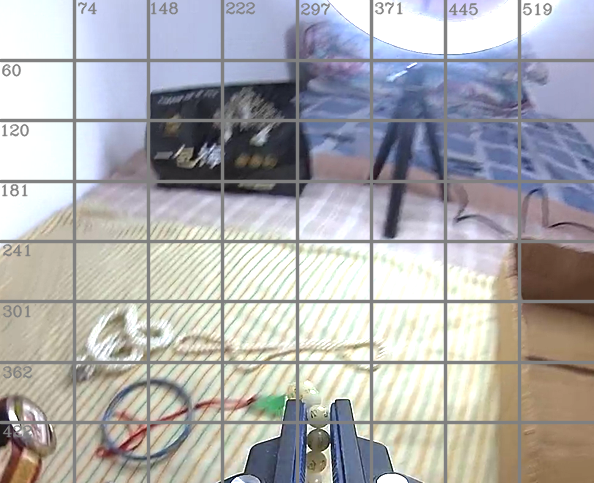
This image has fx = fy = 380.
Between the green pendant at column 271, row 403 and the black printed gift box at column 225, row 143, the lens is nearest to the green pendant.
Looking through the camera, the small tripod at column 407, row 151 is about forty centimetres away.
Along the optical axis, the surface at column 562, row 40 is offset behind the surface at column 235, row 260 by sixty-nine centimetres.
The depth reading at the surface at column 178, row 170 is fifty-two centimetres.
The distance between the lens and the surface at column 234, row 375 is twenty-six centimetres.
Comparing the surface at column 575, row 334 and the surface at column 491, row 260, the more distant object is the surface at column 491, row 260.
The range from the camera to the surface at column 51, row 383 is twenty-five centimetres.
